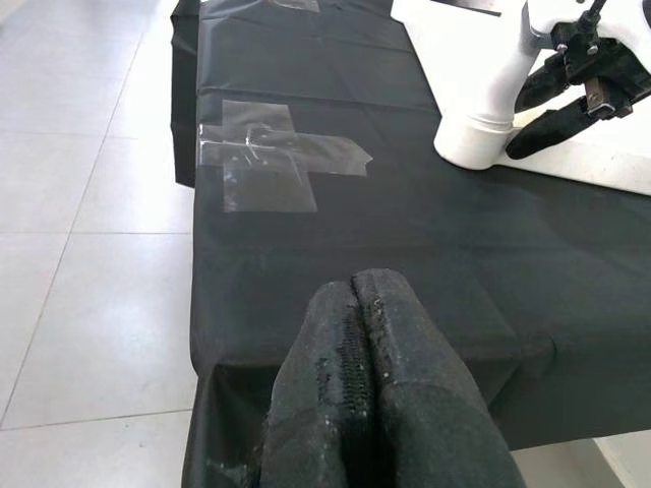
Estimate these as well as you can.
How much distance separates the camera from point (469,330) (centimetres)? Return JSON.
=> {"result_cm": 23.8}
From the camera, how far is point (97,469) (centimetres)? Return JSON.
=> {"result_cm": 73.5}
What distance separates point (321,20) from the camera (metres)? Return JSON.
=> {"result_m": 0.587}
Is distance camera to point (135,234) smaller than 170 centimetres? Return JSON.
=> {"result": true}
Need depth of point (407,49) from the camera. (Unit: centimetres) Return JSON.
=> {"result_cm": 56.5}
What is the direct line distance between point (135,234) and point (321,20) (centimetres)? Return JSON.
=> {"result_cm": 84.1}
